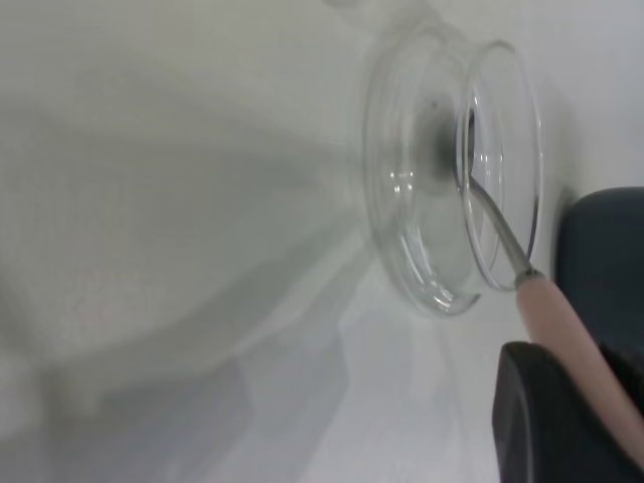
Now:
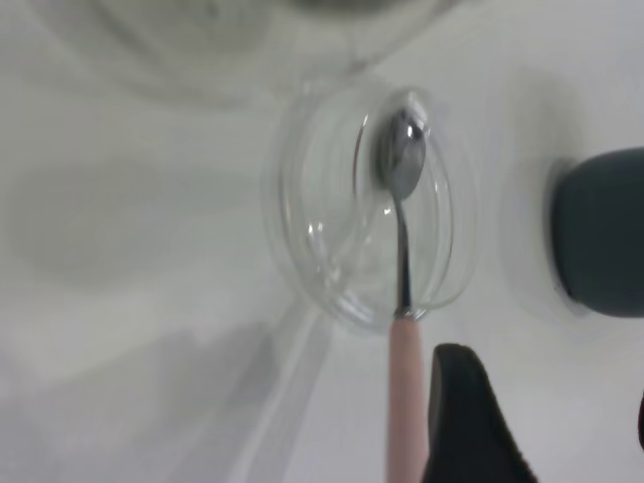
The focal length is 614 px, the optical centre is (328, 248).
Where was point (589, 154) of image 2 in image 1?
[587, 189]
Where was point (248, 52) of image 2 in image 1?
out of view
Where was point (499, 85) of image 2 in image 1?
[537, 90]
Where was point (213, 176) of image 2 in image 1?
[307, 74]
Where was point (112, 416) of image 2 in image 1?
[164, 329]
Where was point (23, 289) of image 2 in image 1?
[95, 128]
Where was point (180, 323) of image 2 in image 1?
[250, 236]
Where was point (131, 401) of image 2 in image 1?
[187, 317]
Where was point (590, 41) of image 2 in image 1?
[597, 82]
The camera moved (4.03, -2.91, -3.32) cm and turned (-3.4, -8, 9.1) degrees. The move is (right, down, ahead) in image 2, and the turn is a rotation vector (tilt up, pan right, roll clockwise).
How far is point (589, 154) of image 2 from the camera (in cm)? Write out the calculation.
Match in image 1: (587, 189)
Lens distortion: small
Corrected for the turn = (587, 189) rotated by (3.4, 8, -9.1) degrees = (681, 96)
Shift in x = 681 - 589 = 92 px
Pixels from centre = 681 - 328 = 353 px
Depth = (focal length * move right - pixels from centre * move ahead) / shift = (614 * 4.03 - 353 * (-3.32)) / 92 = (2474.42 - (-1171.96)) / 92 = 3646.38 / 92 = 39.6 cm
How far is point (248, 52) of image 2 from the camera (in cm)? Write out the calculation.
Match in image 1: out of view, so can't triangulate
Depth: about 18.7 cm
